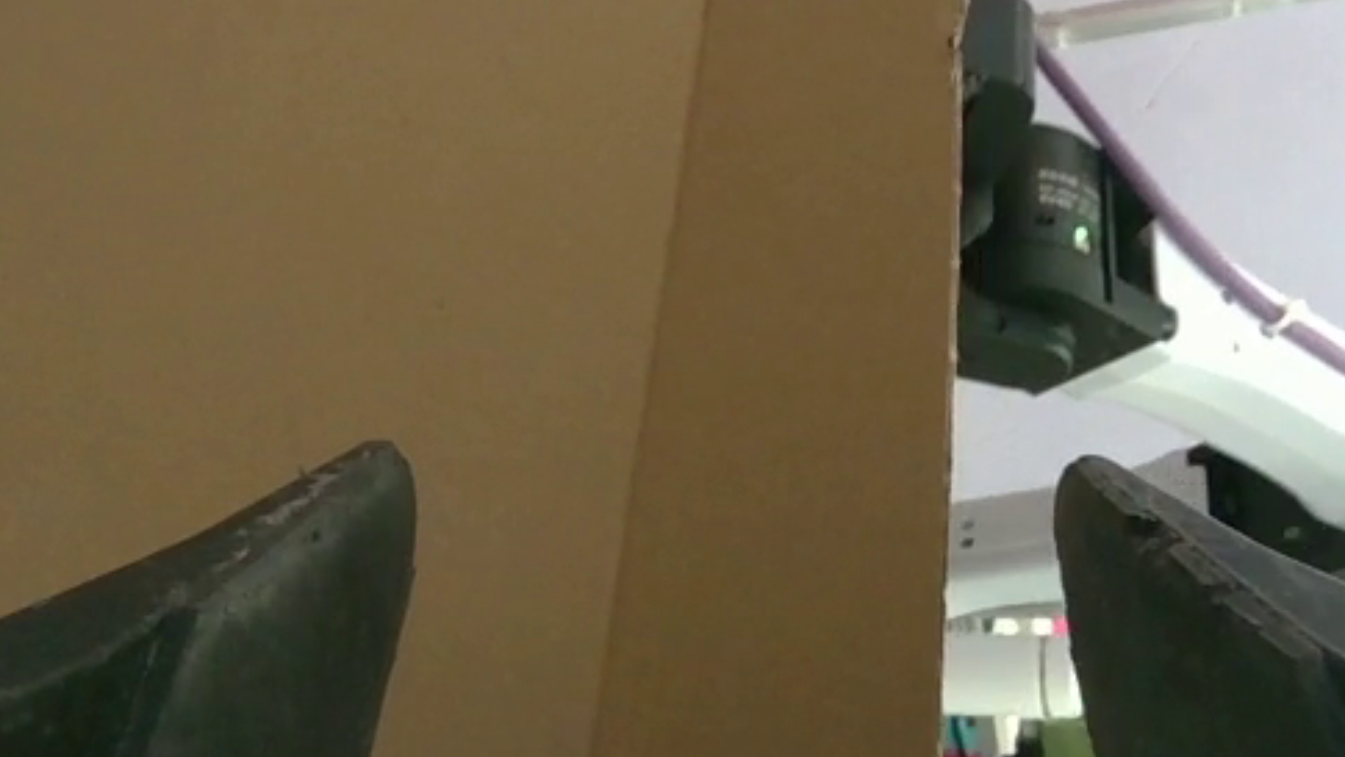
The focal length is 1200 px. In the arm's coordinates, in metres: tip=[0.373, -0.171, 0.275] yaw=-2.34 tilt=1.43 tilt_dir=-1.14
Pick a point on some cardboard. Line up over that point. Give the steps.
Cardboard: pixel (67, 234)
Spot straight below the gripper: (134, 498)
Gap right in the picture ≈ 0.002 m
Gap up in the picture ≈ 0.048 m
Picture right, in the arm's axes = (cos(yaw), sin(yaw)) = (cos(-2.34), sin(-2.34)) = (-0.696, -0.718)
Picture up, in the arm's axes = (-sin(yaw), cos(yaw)) = (0.718, -0.696)
Move = gap right × picture right + gap up × picture up = 0.002 × (-0.696, -0.718) + 0.048 × (0.718, -0.696) = (0.033, -0.035) m
Target = tip + move = (0.373, -0.171) + (0.033, -0.035) = (0.406, -0.206) m
Length of the move = √(0.033² + (-0.035)²) = 0.048 m
Lined up before the move (within 0.02 m)? 0.048 ≥ 0.02, so no
